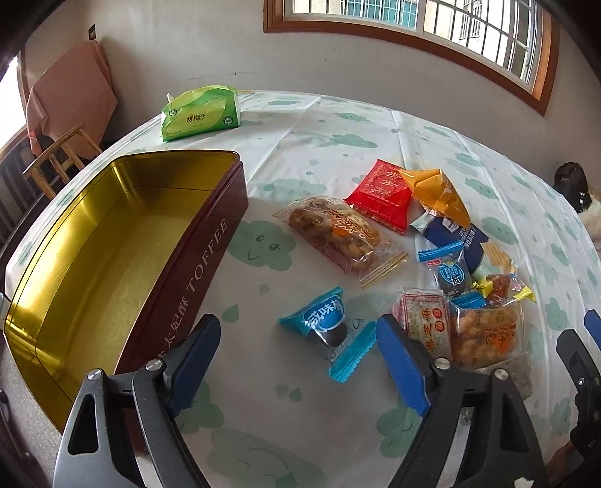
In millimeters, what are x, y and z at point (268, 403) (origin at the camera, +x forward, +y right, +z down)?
(111, -18, 84)

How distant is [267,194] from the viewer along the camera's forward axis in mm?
218

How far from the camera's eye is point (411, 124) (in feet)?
1.26

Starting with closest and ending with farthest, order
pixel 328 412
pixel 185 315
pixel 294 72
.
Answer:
pixel 328 412, pixel 185 315, pixel 294 72

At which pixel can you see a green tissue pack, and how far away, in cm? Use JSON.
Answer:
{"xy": [199, 116], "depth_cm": 29.2}

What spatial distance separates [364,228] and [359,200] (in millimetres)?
51

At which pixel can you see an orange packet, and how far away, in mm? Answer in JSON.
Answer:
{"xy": [436, 192], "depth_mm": 174}

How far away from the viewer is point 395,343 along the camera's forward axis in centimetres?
8.7

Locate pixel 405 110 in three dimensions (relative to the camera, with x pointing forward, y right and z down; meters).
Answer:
(0.901, 0.530, -0.721)

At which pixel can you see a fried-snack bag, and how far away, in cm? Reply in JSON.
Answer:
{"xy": [485, 334], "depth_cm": 11.2}

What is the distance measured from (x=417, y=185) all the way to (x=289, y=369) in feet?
0.59

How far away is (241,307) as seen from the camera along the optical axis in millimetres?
148

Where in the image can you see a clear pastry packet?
(338, 233)

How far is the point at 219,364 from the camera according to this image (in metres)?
0.12

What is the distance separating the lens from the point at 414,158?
28.5 cm

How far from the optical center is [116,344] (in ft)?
0.40

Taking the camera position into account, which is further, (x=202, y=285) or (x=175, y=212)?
(x=175, y=212)

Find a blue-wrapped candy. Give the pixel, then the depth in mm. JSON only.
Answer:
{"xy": [327, 327], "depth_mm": 116}

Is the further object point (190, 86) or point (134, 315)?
point (190, 86)

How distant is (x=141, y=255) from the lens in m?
0.17

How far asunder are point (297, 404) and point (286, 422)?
0.042ft

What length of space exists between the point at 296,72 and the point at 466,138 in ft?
3.09

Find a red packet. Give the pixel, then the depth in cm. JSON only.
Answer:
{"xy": [379, 193], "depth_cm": 20.5}
